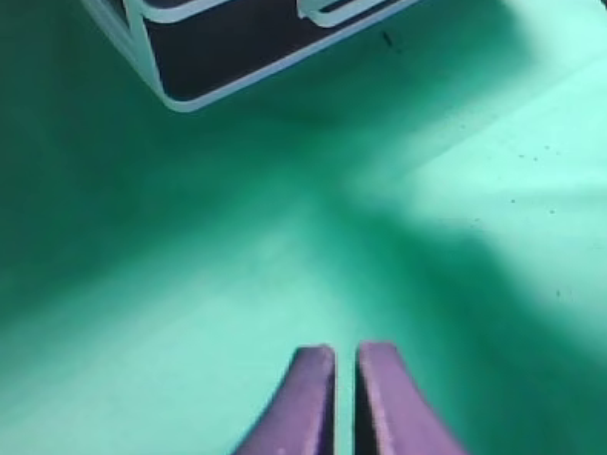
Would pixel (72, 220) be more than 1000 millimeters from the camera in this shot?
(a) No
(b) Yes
a
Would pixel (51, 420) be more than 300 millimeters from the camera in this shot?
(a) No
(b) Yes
b
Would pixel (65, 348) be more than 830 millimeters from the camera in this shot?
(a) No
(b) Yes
a
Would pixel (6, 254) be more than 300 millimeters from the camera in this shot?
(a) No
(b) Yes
b
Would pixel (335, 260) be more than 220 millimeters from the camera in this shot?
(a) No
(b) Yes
b
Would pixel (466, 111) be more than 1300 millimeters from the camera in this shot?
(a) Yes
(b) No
b
